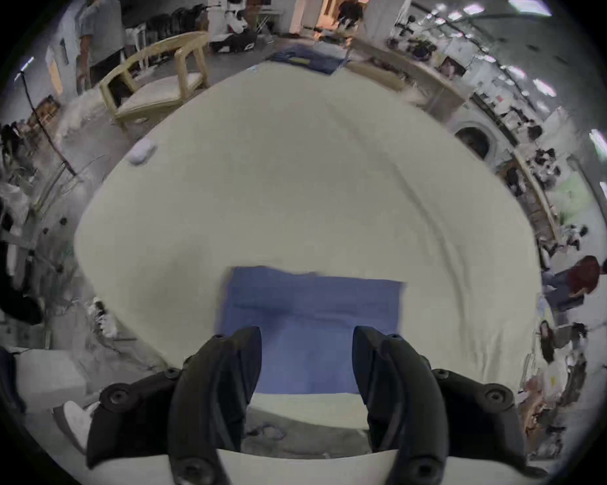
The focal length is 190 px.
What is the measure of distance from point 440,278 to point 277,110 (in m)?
0.531

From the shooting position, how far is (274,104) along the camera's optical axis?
15.61 inches

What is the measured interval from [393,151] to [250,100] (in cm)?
40.0

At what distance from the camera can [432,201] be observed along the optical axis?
0.384 metres

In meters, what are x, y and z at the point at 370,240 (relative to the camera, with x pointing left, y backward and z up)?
(-0.114, -0.308, 0.004)

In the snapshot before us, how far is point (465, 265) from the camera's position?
1.117 ft

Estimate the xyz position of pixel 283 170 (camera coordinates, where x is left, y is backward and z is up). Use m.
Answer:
(0.037, -0.336, 0.137)

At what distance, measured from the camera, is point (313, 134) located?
0.372 metres

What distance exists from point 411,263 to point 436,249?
0.296ft

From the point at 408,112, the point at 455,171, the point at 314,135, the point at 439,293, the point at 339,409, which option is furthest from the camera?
the point at 408,112

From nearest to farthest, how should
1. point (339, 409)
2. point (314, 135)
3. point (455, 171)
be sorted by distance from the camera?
point (339, 409) < point (314, 135) < point (455, 171)

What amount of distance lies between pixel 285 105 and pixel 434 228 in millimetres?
469

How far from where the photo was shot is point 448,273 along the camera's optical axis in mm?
318

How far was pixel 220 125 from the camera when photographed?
0.358 m

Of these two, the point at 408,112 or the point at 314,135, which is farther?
the point at 408,112

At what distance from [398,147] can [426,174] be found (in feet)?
0.354

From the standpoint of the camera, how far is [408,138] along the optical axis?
1.584 ft

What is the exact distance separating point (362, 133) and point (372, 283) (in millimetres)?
373

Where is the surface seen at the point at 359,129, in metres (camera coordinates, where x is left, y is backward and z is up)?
(-0.147, -0.421, 0.297)

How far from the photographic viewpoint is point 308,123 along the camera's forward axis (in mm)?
384

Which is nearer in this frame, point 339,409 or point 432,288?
point 339,409

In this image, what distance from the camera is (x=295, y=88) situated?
17.74 inches
